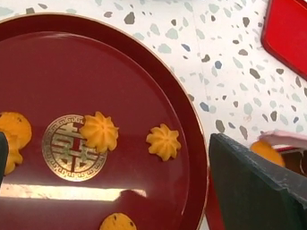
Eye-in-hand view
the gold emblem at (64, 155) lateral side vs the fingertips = Left
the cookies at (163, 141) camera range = 40.0 cm
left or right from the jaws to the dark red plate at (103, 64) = Left
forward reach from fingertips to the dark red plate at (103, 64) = 22.1 cm
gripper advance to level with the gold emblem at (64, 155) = 10.2 cm
